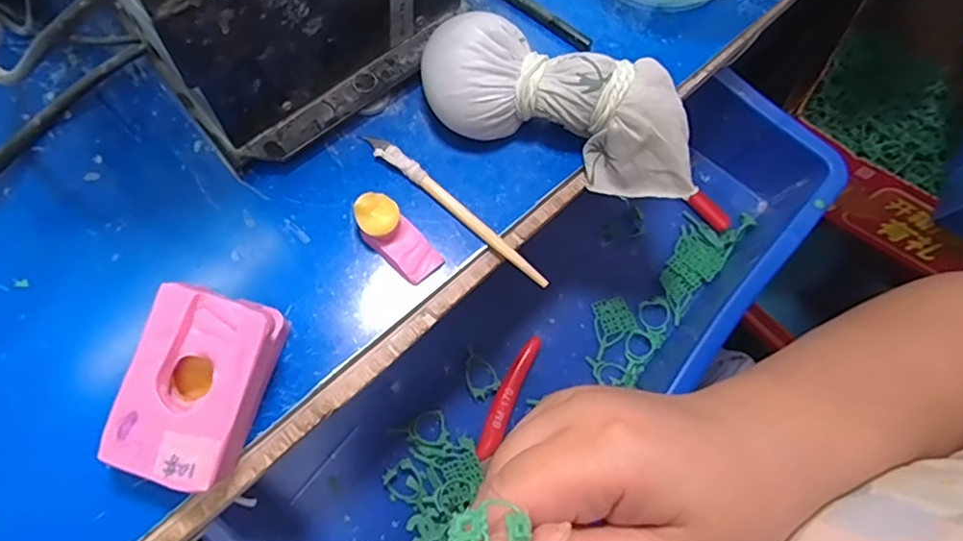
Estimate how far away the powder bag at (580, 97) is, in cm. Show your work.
Edge pixels: (420, 71), (690, 148)
Real span parallel to the image plane: about 14.0 cm
Span in the image = sqrt((690 - 420)^2 + (148 - 71)^2) = 281 px
Focal length: about 570 px
Distance from the camera = focal length * real span / span in the image = 570 * 14.0 / 281 = 28.4 cm
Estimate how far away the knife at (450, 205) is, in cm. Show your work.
Edge pixels: (367, 138), (549, 283)
Real span parallel to the image plane: about 11.6 cm
Span in the image = sqrt((549 - 367)^2 + (283 - 138)^2) = 233 px
Distance from the camera = focal length * real span / span in the image = 570 * 11.6 / 233 = 28.4 cm
